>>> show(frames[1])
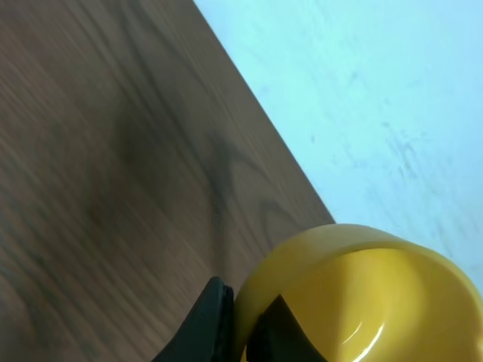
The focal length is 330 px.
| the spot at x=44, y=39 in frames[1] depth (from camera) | 279 millimetres. |
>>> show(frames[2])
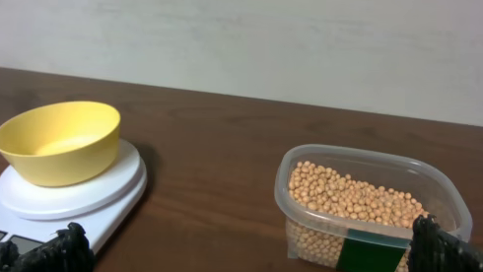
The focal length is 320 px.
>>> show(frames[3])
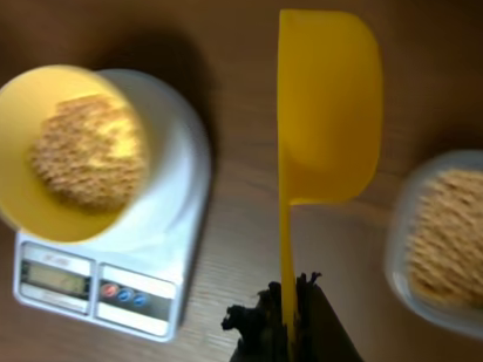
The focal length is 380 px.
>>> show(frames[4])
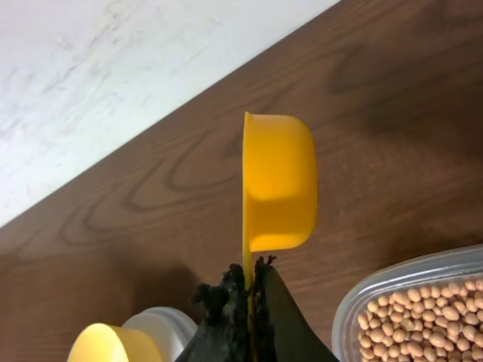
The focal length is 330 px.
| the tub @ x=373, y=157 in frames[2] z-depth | 331 millimetres. |
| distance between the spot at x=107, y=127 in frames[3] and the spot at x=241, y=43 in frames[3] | 127 millimetres. |
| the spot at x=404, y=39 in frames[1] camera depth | 304 millimetres. |
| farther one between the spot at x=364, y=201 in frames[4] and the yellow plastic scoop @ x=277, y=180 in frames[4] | The spot at x=364, y=201 in frames[4]. |
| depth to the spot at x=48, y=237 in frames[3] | 274 millimetres. |
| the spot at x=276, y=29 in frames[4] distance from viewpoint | 368 millimetres. |
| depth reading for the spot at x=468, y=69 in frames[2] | 521 millimetres. |
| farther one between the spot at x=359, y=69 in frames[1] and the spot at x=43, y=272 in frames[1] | The spot at x=359, y=69 in frames[1]. |
